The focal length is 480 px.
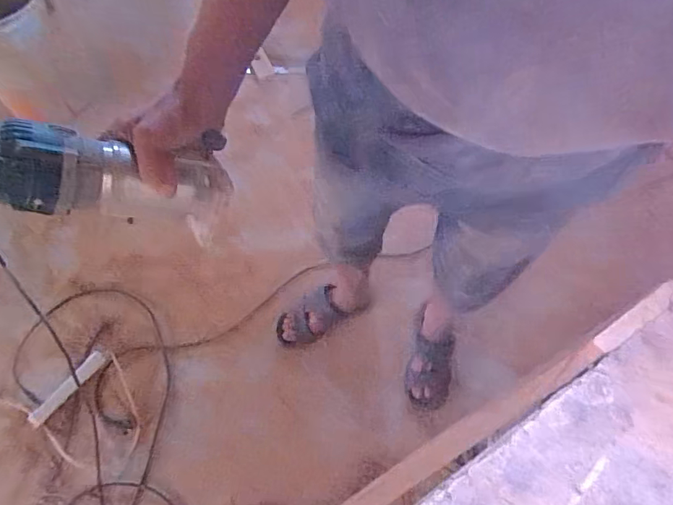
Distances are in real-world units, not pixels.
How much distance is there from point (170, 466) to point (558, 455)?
2.921 feet

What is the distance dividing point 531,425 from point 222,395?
852mm

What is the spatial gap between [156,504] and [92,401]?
0.274 m

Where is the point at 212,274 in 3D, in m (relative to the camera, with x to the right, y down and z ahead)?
(-0.346, 0.061, 1.328)

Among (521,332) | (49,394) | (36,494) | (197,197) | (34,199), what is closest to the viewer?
(34,199)

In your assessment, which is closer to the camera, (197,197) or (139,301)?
(197,197)

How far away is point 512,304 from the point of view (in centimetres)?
136.3

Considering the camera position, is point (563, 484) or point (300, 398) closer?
point (563, 484)

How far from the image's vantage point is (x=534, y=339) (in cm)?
134.5

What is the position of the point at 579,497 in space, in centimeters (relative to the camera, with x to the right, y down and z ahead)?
(25.0, 25.3, 50.5)

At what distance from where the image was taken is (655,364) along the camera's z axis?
0.564 m

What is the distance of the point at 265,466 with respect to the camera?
1.139 metres

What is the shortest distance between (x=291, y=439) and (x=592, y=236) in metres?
1.030

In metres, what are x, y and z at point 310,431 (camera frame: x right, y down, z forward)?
(-0.065, 0.442, 1.191)

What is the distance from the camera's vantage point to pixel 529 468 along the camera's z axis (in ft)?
1.687

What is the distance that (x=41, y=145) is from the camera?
389 mm

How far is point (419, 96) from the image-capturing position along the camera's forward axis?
0.318 metres

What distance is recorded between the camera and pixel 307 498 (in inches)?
43.51

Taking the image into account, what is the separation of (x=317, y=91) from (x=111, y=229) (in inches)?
33.75

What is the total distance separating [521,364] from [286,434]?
2.122 feet

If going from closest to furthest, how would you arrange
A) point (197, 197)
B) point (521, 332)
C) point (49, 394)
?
point (197, 197) < point (49, 394) < point (521, 332)

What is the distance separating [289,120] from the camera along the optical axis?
1.549 metres

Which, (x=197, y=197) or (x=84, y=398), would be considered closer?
(x=197, y=197)
